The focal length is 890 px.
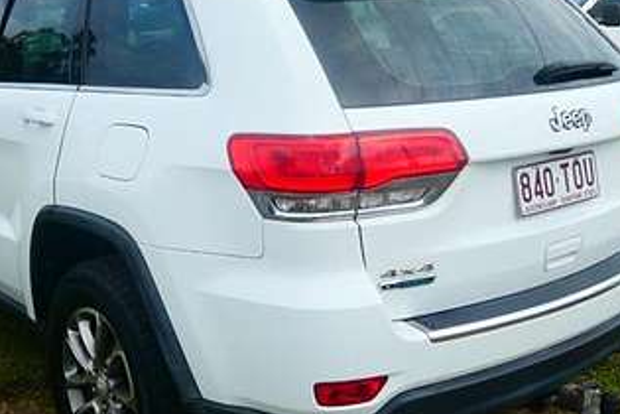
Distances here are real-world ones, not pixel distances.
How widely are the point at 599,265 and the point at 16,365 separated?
8.11ft

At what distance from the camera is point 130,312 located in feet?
8.34

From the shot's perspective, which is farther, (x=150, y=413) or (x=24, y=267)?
(x=24, y=267)

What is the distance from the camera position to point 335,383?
86.1 inches

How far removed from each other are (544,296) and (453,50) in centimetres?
73

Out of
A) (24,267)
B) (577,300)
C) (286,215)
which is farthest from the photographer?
(24,267)

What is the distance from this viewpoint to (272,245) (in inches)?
85.9

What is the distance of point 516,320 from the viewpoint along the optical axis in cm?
243

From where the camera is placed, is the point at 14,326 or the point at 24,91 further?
the point at 14,326

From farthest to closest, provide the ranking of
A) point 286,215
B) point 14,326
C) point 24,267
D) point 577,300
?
point 14,326
point 24,267
point 577,300
point 286,215

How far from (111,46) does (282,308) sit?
117 cm

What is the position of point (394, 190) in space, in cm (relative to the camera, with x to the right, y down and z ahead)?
(21, -4, 221)

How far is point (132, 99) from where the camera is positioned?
2608 millimetres

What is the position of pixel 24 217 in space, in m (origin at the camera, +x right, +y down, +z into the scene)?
(-0.99, 0.04, 3.07)

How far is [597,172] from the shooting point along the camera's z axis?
2.73 metres

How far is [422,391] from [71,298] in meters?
1.16

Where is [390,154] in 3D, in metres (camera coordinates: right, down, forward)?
(0.20, -0.13, 2.19)

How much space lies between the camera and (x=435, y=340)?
227cm

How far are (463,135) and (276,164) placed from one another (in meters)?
0.50

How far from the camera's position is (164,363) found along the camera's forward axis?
2.48 meters

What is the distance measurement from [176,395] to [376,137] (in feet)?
3.07

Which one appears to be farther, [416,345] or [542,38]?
[542,38]

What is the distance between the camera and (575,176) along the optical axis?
8.67ft
